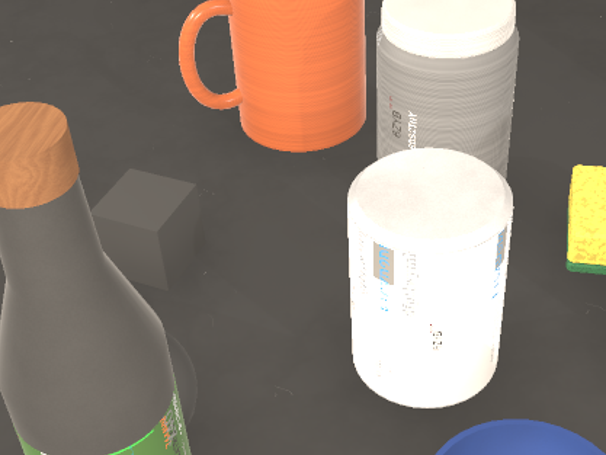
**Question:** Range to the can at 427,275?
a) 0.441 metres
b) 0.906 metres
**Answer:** a

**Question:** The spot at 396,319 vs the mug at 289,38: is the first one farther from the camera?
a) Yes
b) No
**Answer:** b

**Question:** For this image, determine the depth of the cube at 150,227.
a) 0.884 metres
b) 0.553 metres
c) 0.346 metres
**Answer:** b

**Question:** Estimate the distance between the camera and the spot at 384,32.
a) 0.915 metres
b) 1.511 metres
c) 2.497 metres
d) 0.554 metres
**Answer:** d

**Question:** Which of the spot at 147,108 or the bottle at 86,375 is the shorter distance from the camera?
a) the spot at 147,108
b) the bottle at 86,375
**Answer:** b

